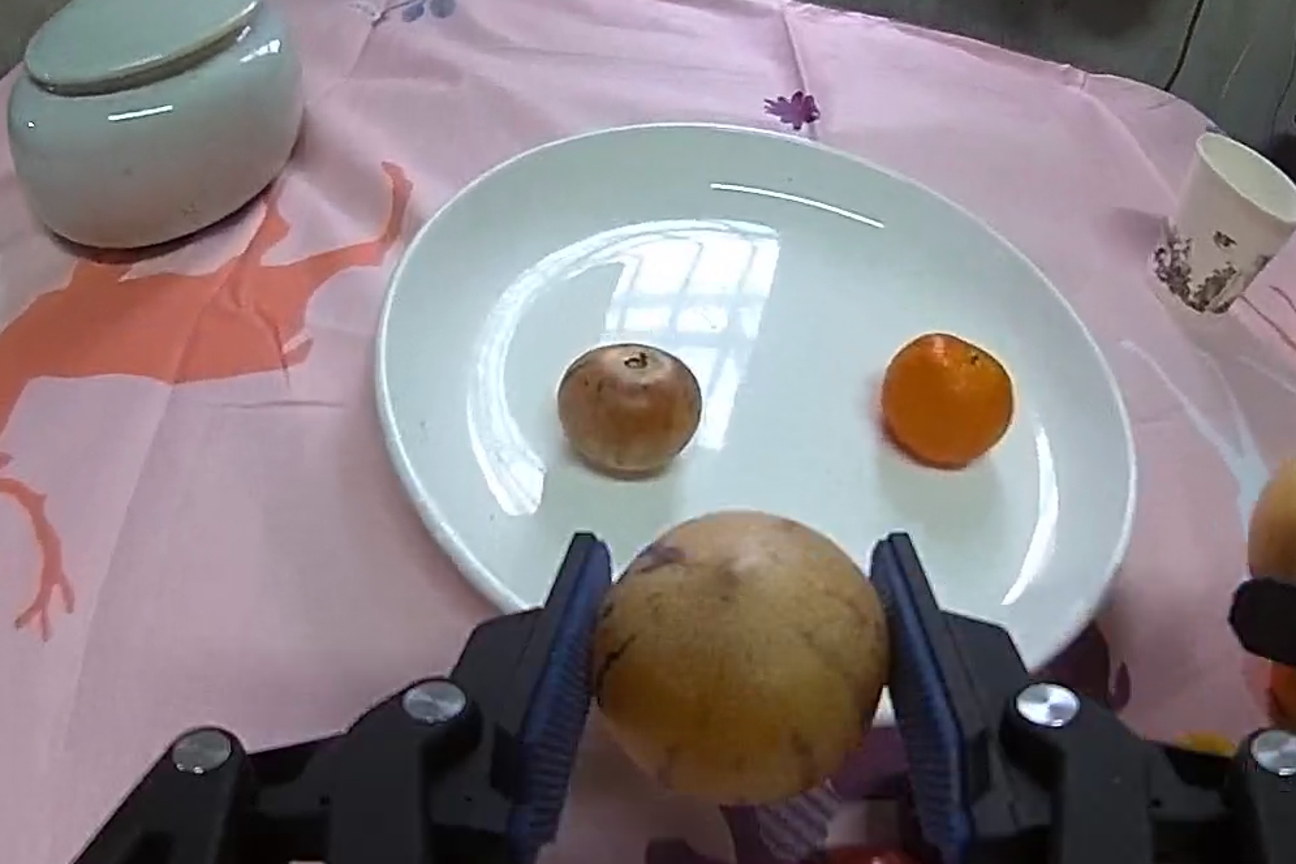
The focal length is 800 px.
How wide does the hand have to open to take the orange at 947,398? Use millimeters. 46 millimeters
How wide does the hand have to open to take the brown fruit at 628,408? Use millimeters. 42 millimeters
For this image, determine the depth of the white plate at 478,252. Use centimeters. 26.9 centimeters
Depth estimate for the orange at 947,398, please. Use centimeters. 25.1 centimeters
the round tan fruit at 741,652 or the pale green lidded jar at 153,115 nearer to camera The round tan fruit
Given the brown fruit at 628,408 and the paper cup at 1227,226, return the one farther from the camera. The paper cup
